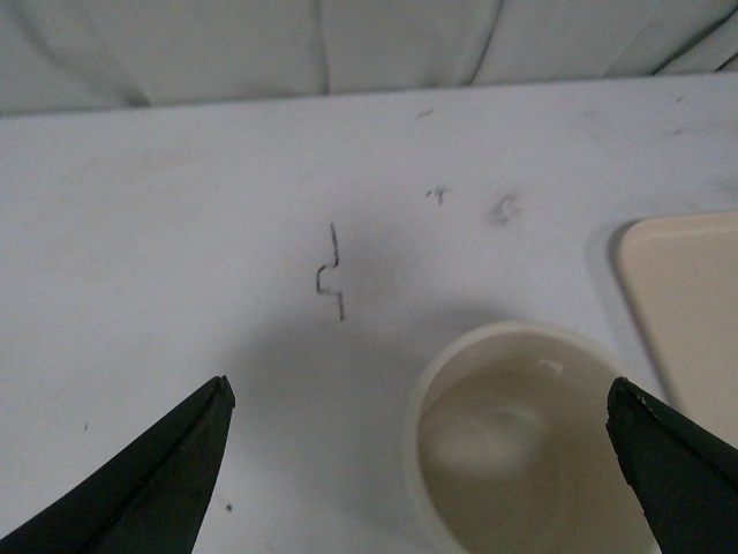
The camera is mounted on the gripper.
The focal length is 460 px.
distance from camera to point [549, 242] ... 30 centimetres
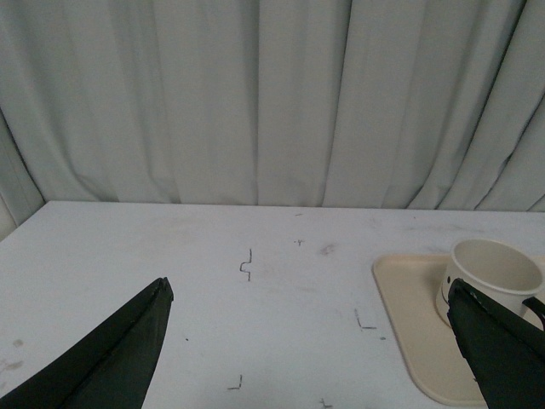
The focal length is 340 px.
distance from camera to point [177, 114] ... 51 centimetres
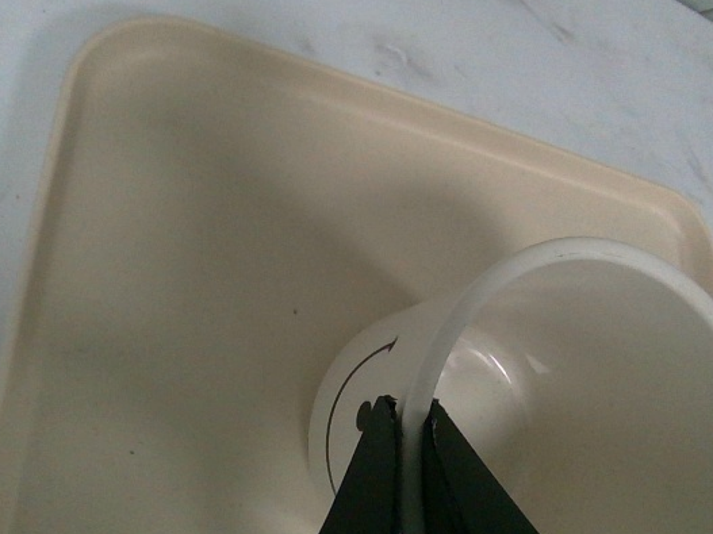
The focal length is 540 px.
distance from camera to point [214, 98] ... 19 centimetres
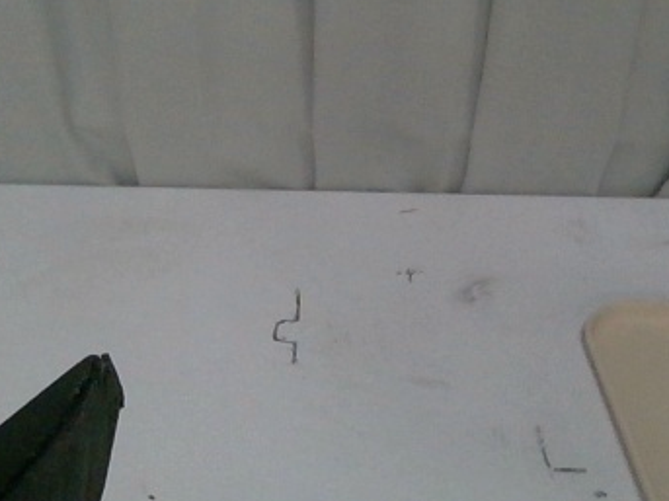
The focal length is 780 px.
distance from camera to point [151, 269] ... 54 centimetres
